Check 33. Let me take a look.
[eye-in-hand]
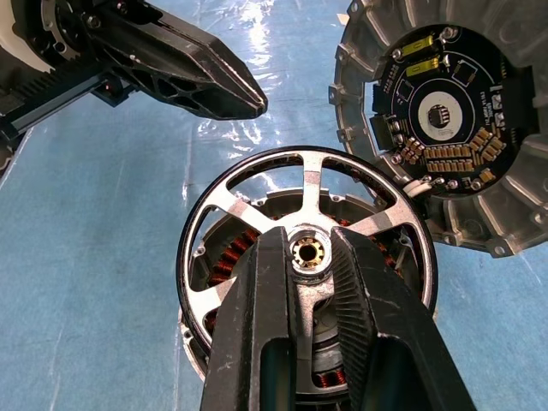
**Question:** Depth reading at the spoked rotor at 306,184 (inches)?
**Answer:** Roughly 4.3 inches

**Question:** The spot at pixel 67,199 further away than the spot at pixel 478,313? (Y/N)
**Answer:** Y

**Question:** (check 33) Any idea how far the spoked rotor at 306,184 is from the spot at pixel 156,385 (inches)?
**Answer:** Roughly 4.2 inches

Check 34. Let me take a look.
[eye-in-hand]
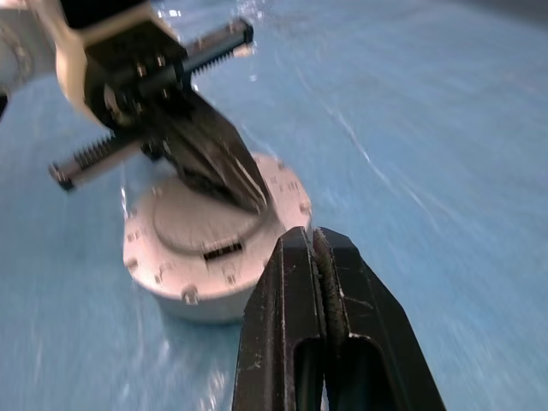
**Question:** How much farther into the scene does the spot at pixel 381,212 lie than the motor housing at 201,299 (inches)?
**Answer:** Roughly 2.6 inches

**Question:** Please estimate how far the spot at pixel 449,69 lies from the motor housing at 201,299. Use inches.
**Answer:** Roughly 11.4 inches

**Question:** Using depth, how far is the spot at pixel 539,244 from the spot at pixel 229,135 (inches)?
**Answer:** Roughly 6.6 inches

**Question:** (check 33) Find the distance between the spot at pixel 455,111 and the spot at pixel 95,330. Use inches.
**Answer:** Roughly 6.8 inches

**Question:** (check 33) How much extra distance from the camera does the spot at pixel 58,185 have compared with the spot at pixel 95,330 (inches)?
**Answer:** Roughly 2.2 inches

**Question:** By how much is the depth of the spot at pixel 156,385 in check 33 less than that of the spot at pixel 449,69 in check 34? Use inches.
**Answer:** 6.0 inches

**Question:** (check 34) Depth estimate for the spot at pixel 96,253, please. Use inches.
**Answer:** Roughly 8.4 inches

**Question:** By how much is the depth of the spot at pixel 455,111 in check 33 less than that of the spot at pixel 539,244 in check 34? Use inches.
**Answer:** 2.6 inches

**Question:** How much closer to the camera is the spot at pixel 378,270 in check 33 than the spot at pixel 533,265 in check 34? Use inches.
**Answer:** 3.5 inches

